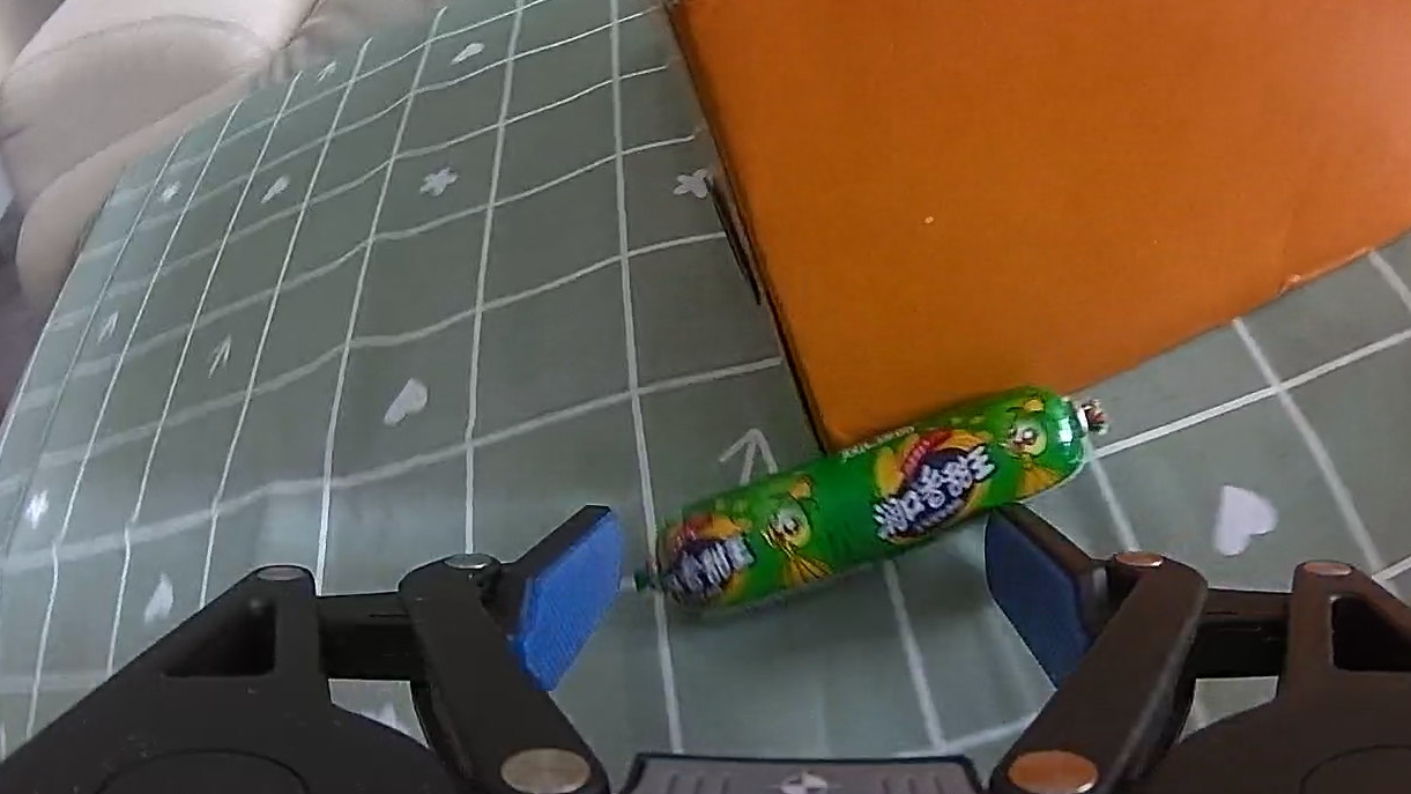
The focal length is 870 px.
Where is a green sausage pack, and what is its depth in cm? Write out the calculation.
Position in the image: (782, 533)
Edge pixels: (852, 448), (891, 555)
Size in pixels = sqrt((891 - 852)**2 + (555 - 448)**2) = 114 px
True size ~ 2.1 cm
Distance from the camera = focal length * true size / size in pixels = 870 * 2.1 / 114 = 16.0 cm
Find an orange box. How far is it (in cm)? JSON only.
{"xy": [1032, 120], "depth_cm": 12.3}
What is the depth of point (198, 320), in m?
0.276
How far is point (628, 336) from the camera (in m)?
0.220
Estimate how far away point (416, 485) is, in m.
0.203
